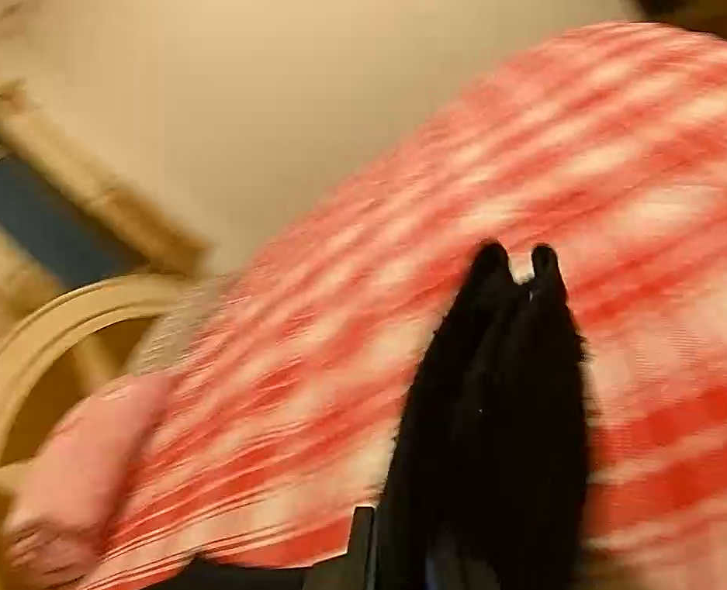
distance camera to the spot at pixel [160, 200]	2.16 m
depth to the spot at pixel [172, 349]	1.42 m
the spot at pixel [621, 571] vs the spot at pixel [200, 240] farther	the spot at pixel [200, 240]
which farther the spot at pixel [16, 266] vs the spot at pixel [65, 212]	the spot at pixel [65, 212]
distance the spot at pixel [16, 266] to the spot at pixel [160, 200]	0.80 m
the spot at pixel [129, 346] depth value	1.72 m
